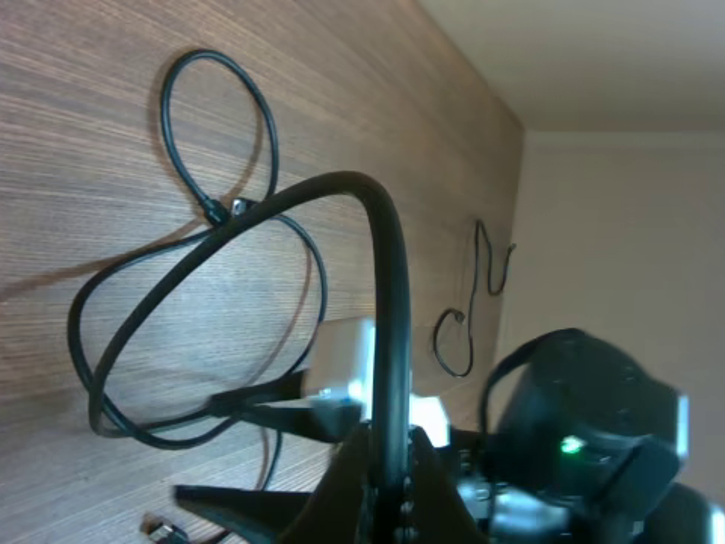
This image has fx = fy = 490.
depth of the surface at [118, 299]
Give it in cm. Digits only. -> 30.3
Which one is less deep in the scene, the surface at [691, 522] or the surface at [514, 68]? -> surface at [691, 522]
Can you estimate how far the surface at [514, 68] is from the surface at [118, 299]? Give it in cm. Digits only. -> 62.4
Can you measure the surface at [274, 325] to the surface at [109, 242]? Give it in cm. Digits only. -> 16.1
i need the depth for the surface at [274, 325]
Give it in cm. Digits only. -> 42.3
